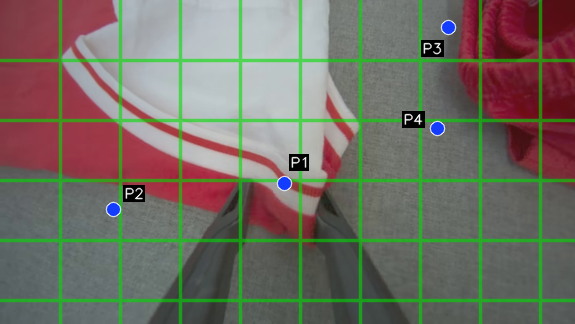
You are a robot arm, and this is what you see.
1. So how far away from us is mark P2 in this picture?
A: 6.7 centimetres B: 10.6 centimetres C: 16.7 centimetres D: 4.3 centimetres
B
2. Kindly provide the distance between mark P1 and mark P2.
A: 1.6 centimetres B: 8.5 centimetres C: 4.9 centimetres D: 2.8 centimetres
B
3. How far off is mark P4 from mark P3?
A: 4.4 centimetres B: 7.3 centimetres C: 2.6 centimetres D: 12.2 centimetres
B
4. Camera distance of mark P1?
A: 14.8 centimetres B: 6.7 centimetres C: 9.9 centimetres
C
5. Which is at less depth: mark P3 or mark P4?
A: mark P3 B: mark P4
B
